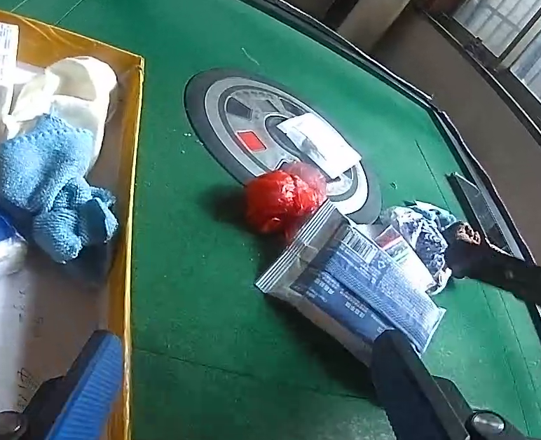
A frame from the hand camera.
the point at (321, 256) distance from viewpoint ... 0.264 meters.
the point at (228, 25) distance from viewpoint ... 0.548 meters.
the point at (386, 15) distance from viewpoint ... 2.053 meters.
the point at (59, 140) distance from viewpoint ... 0.193 meters.
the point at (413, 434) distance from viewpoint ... 0.084 meters.
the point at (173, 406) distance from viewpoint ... 0.186 meters.
